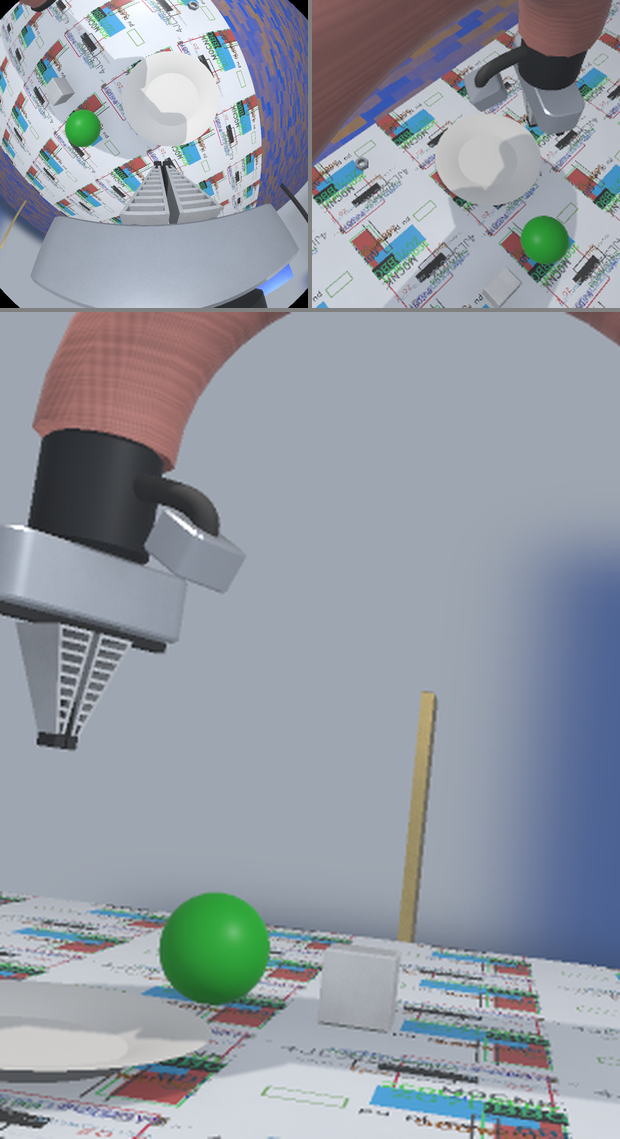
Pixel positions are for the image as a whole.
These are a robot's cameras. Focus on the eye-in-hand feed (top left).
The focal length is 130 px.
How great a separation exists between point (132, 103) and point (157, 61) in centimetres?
8.3

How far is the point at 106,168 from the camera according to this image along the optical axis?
0.283 m

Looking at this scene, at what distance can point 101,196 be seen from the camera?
33.1 centimetres

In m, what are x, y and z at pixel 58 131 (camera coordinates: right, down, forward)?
(-0.216, -0.051, 0.226)

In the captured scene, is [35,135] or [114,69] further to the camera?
[35,135]

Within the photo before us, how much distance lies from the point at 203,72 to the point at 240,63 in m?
0.104

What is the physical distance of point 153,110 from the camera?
8.70 inches

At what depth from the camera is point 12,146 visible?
0.744 ft

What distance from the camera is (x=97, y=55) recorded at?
162mm

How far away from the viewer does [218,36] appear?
0.147 meters

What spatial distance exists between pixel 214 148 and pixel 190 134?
8.2 cm

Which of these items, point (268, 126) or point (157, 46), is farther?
point (268, 126)

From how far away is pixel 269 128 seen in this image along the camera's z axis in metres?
1.007

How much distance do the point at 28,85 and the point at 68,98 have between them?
0.138 meters

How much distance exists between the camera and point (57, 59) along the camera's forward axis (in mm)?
149

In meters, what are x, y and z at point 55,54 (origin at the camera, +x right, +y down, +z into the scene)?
(-0.198, -0.199, 0.142)

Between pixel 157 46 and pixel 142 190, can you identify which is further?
pixel 157 46
